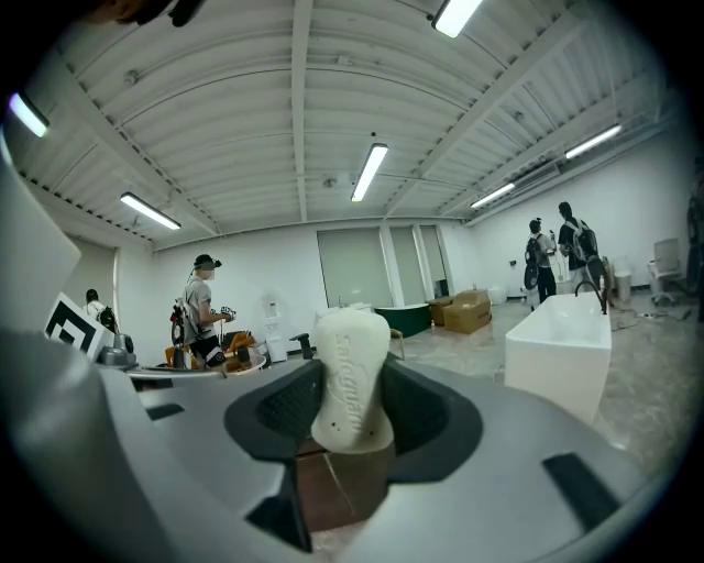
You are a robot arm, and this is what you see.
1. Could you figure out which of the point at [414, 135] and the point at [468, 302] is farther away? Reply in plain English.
Measured from the camera, the farther of the point at [414, 135] and the point at [468, 302] is the point at [468, 302].
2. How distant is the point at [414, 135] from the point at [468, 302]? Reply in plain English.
A straight line from the point at [468, 302] to the point at [414, 135] would be 2.74 m long.
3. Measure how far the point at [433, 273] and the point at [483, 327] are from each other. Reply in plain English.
A straight line from the point at [433, 273] to the point at [483, 327] would be 1.95 m long.
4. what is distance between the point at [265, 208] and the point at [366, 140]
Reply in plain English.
The Euclidean distance from the point at [265, 208] to the point at [366, 140] measures 2.03 m.
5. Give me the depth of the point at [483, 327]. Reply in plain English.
The distance from the camera to the point at [483, 327] is 2.42 m.
